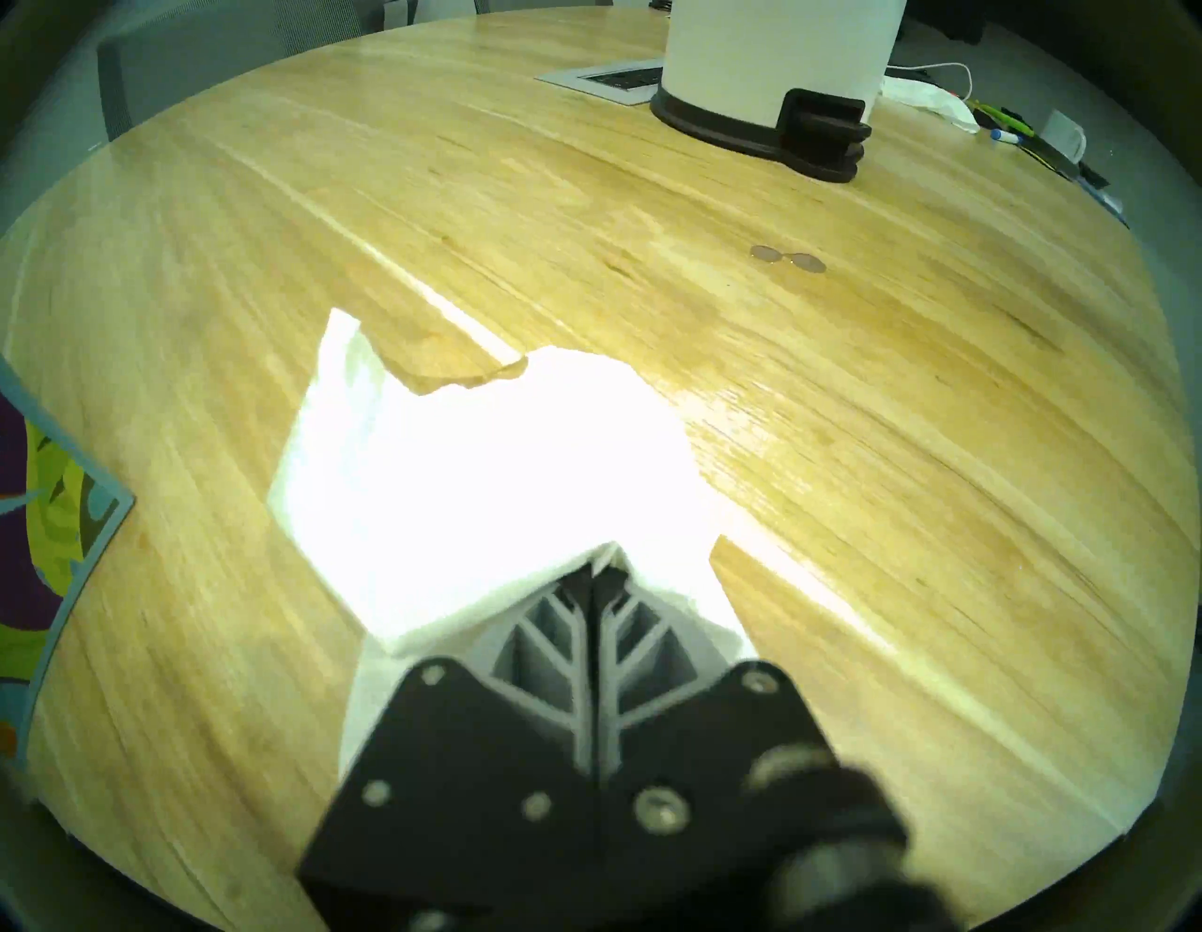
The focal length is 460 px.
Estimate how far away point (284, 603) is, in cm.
11.0
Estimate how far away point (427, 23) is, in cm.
63.4
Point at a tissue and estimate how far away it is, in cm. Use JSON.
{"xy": [469, 469], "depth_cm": 12.9}
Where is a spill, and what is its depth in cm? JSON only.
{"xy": [805, 263], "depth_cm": 21.9}
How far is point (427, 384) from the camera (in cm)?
15.5
